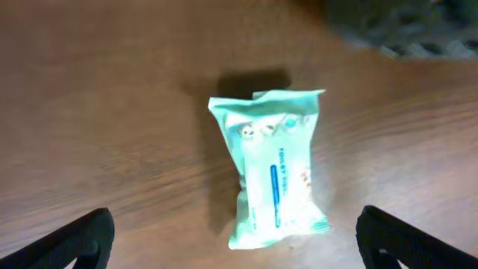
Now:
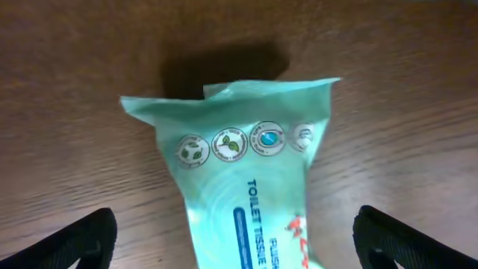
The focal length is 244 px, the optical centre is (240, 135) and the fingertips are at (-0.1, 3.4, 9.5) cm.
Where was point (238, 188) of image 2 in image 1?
[274, 153]
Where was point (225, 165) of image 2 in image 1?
[267, 138]
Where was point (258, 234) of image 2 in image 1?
[284, 180]
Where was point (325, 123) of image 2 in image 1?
[317, 115]
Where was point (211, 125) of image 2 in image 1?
[259, 115]
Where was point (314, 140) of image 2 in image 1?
[312, 125]
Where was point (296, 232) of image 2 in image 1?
[304, 179]
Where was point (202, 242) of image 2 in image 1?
[253, 186]
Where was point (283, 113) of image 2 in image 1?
[296, 109]
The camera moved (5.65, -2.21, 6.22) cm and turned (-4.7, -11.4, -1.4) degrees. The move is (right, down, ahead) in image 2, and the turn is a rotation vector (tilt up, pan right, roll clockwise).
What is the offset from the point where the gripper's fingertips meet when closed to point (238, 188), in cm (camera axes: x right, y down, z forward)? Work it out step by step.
Same point in image 1: (274, 153)
Lens distortion: small
With the camera's turn undone = (274, 153) rotated by (4.7, 11.4, 1.4) degrees = (325, 135)
Parallax in x = 325 - 238 = 87 px
Pixels from centre = 325 - 240 = 85 px
Depth = (focal length * move right - pixels from centre * move ahead) / parallax = (244 * 5.65 - 85 * 6.22) / 87 = (1378.6 - 528.7) / 87 = 849.9 / 87 = 9.8 cm
Right of the camera = (x - centre x) * depth / focal length = (238 - 240) * 9.8 / 244 = -0.1 cm
Down from the camera = (y - centre y) * depth / focal length = (188 - 135) * 9.8 / 244 = 2.1 cm
Offset = (right, down, depth) - fingertips = (-0.1, 2.1, 9.8) - (-0.1, 3.4, 9.5) = (0.0, -1.3, 0.3) cm
Would the fingertips close on that exact spot? maybe
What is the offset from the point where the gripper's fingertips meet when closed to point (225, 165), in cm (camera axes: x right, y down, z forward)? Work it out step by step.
Same point in image 1: (267, 138)
Lens distortion: small
With the camera's turn undone = (267, 138) rotated by (4.7, 11.4, 1.4) degrees = (318, 119)
Parallax in x = 318 - 225 = 93 px
Pixels from centre = 318 - 240 = 78 px
Depth = (focal length * move right - pixels from centre * move ahead) / parallax = (244 * 5.65 - 78 * 6.22) / 93 = (1378.6 - 485.16) / 93 = 893.44 / 93 = 9.6 cm
Right of the camera = (x - centre x) * depth / focal length = (225 - 240) * 9.6 / 244 = -0.6 cm
Down from the camera = (y - centre y) * depth / focal length = (165 - 135) * 9.6 / 244 = 1.2 cm
Offset = (right, down, depth) - fingertips = (-0.6, 1.2, 9.6) - (-0.1, 3.4, 9.5) = (-0.5, -2.2, 0.1) cm
Would the fingertips close on that exact spot? no
